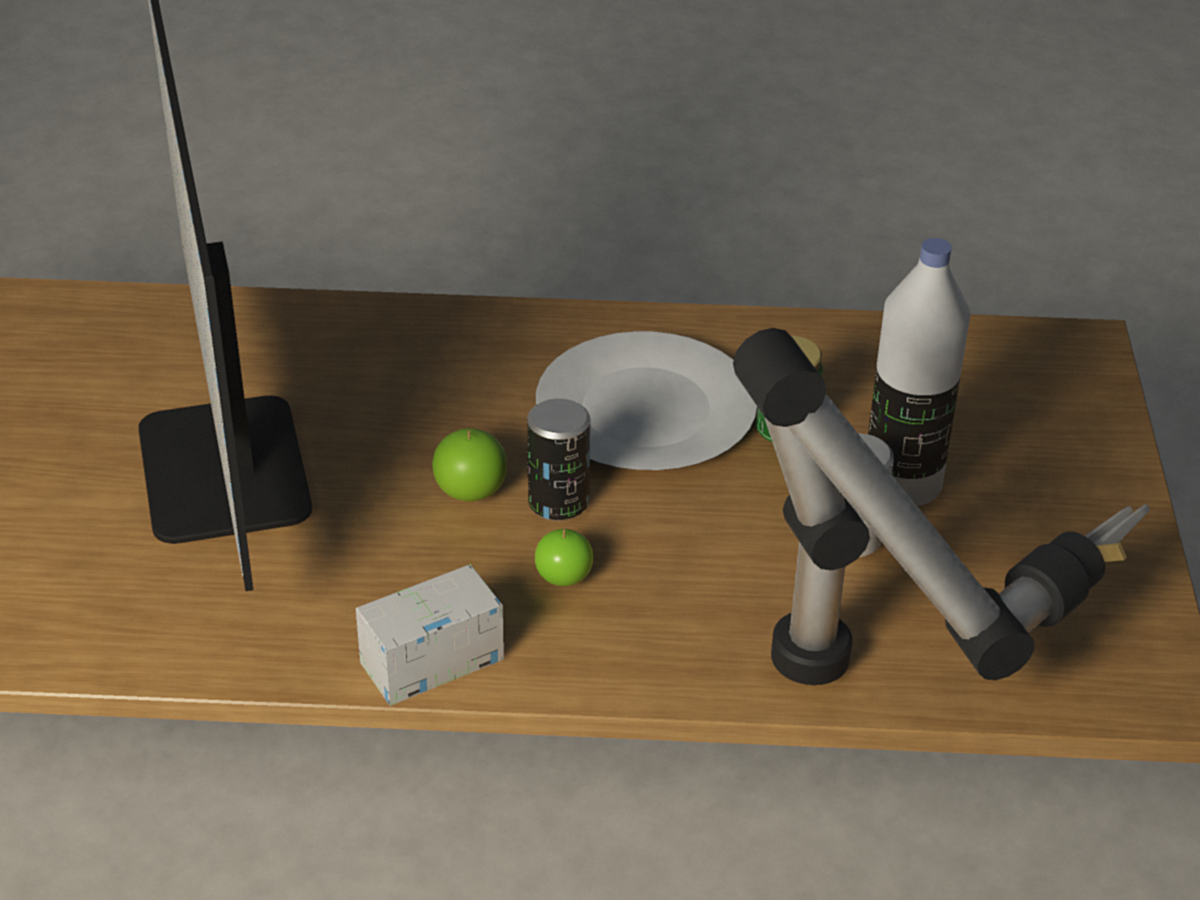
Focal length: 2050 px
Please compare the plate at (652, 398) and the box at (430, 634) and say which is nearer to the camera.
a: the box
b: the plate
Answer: a
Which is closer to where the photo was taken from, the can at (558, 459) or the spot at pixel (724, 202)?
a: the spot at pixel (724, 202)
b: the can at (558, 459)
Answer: b
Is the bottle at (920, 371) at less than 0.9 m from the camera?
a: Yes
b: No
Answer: b
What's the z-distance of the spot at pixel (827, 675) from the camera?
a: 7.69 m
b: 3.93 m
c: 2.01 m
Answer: c
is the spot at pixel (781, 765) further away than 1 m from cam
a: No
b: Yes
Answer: b
